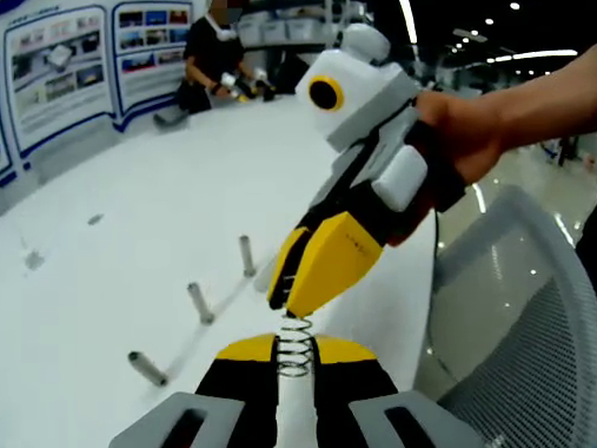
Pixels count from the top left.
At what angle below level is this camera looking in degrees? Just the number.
36
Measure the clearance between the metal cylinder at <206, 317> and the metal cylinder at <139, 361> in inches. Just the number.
2.9
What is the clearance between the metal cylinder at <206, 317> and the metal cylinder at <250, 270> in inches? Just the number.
2.8
